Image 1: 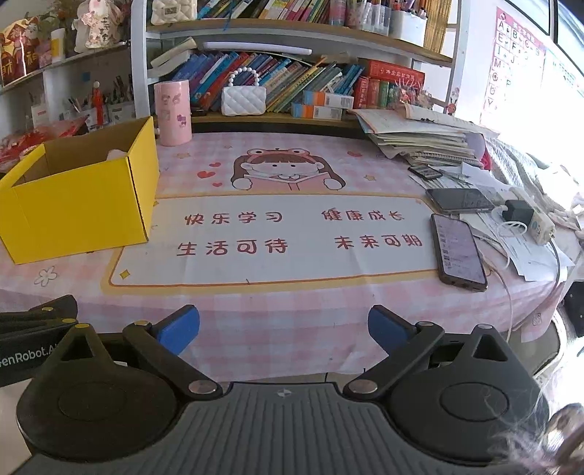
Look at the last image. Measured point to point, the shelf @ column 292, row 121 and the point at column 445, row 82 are 24.6 in apart.
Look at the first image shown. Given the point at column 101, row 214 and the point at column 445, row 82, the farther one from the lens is the point at column 445, row 82.
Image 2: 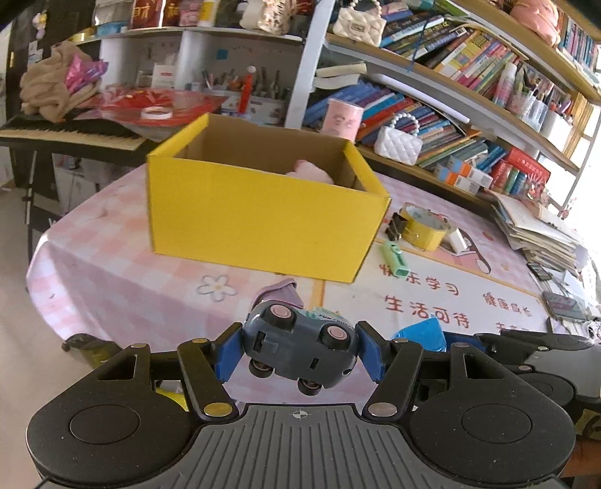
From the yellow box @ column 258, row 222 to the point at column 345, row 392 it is 7.7 in.
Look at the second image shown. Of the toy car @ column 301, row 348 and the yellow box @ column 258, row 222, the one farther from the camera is the yellow box.
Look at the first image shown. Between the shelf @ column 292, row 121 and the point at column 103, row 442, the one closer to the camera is the point at column 103, row 442.
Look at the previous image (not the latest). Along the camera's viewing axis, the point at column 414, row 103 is 28.2 in out.
